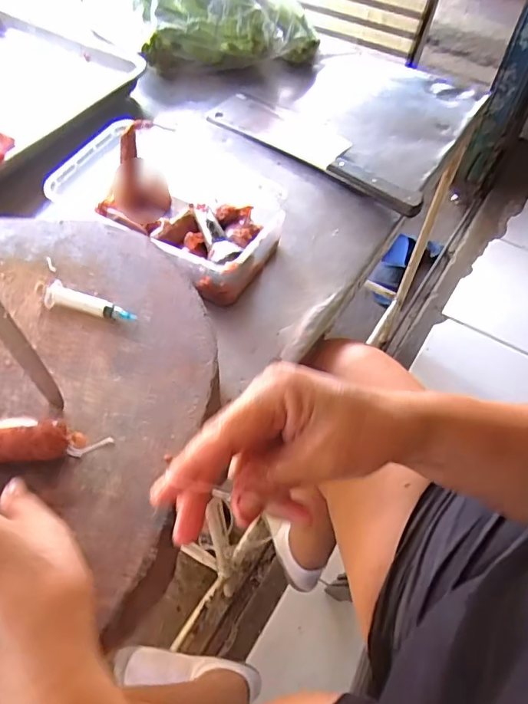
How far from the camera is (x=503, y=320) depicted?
55.19 inches

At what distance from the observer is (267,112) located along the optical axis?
785 millimetres

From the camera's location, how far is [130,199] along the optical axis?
0.650 meters

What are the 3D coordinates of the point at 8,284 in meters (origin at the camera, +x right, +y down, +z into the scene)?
(-0.241, -0.063, 0.482)

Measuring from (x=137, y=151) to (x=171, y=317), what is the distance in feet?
0.979

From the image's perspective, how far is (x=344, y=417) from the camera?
0.873 ft

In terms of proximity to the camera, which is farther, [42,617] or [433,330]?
[433,330]

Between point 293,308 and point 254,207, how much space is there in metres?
0.130

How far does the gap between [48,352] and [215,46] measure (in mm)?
629

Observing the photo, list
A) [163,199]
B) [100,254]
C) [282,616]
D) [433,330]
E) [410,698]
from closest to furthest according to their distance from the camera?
[410,698] < [100,254] < [163,199] < [282,616] < [433,330]

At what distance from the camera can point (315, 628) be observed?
952 mm

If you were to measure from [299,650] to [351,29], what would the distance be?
1.409m

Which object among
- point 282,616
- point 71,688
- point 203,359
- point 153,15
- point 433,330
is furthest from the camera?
point 433,330

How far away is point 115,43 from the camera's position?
2.721ft

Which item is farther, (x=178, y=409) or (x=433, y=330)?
(x=433, y=330)

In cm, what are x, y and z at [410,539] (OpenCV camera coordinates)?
(13.6, 17.3, 47.3)

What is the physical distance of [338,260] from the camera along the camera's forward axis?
0.628 metres

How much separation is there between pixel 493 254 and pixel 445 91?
72.4 centimetres

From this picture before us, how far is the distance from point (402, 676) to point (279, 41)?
33.90 inches

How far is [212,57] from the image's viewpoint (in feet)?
2.793

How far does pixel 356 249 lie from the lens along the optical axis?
0.632 meters

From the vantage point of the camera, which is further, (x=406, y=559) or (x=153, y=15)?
(x=153, y=15)

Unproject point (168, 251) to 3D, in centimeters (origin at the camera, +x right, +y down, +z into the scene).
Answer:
(-9.7, -10.2, 52.0)
